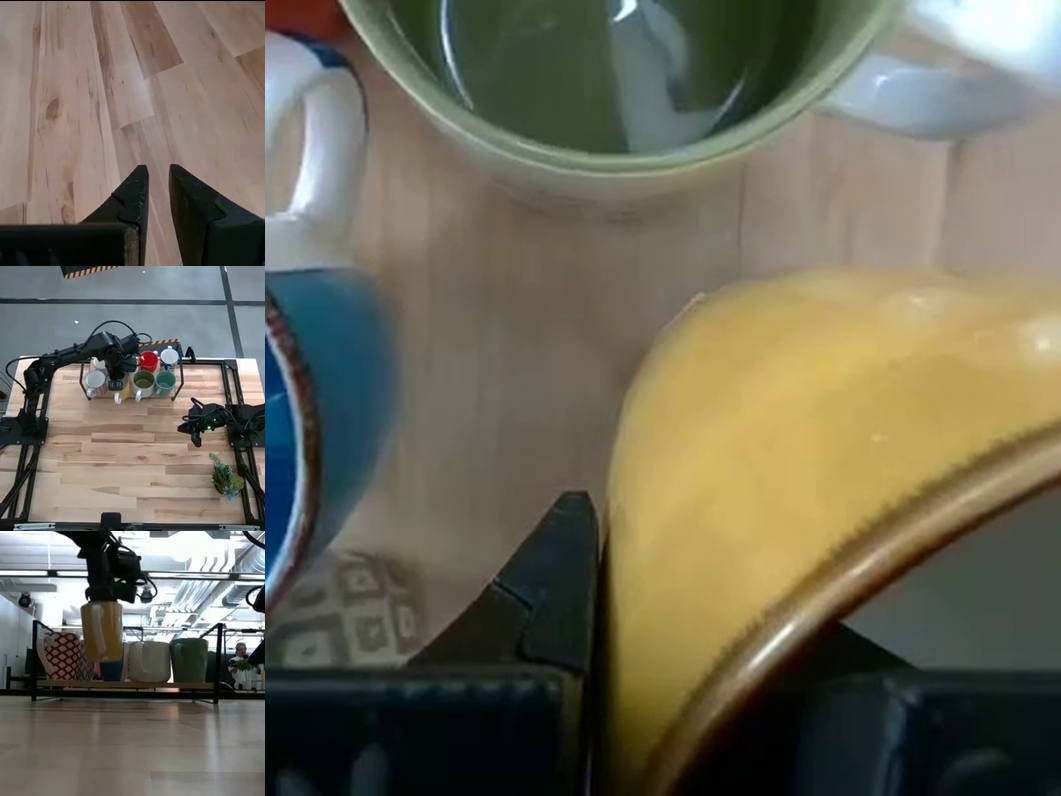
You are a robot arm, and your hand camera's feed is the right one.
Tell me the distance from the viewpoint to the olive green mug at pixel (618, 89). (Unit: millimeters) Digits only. 193
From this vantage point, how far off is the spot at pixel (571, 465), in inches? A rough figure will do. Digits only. 8
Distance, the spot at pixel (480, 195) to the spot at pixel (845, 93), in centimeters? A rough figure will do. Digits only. 10
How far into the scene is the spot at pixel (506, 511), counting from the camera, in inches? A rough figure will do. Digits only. 8
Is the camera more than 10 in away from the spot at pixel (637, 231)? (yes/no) no
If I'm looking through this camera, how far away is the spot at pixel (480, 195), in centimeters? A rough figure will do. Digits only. 19
